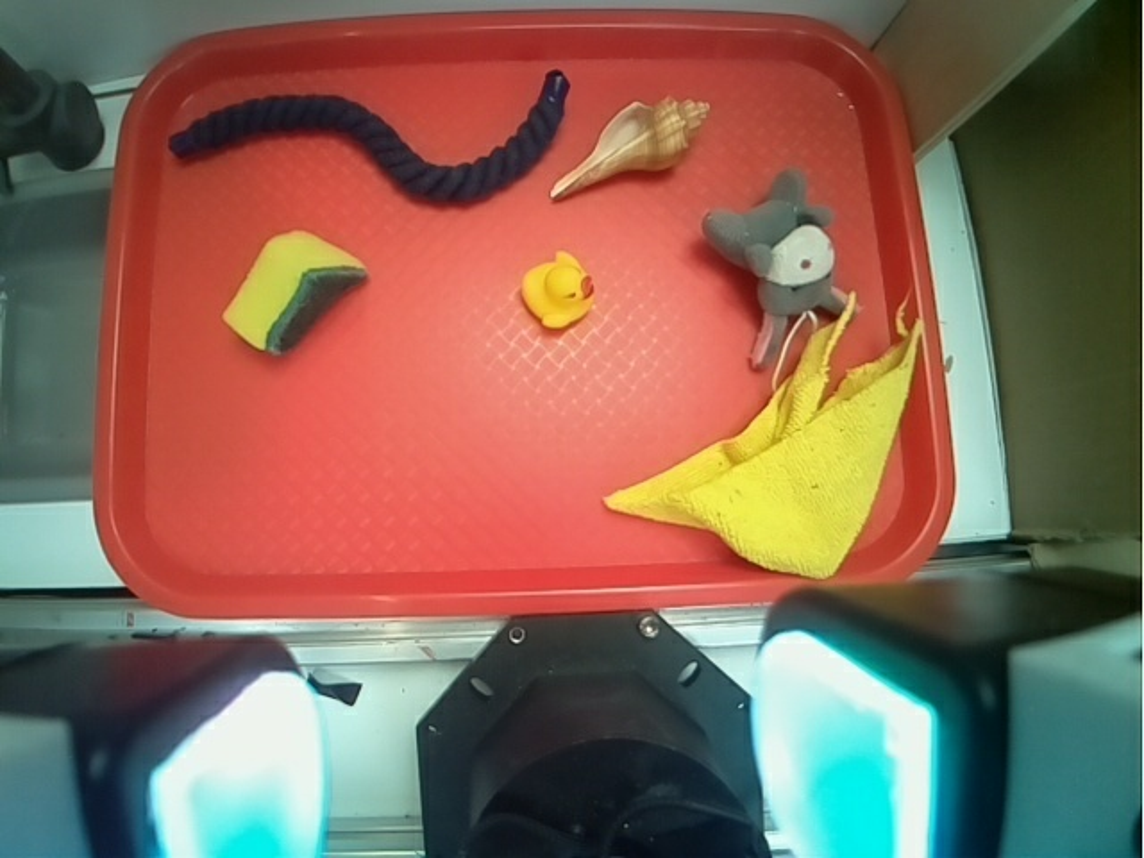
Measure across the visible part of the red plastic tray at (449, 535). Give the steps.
True span ≈ 40.4 cm
Edges: (102, 328), (932, 298)
Span in the image = √((932 - 102)² + (328 - 298)²) = 831 px
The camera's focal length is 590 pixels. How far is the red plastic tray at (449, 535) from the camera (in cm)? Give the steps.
Distance = focal length × true span / span in the image = 590 × 40.4 / 831 = 28.7 cm
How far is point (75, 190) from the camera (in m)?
0.295
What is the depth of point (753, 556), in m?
0.262
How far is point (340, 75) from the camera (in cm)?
30.1
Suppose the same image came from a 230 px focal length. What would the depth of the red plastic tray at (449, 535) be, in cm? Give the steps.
Distance = focal length × true span / span in the image = 230 × 40.4 / 831 = 11.2 cm
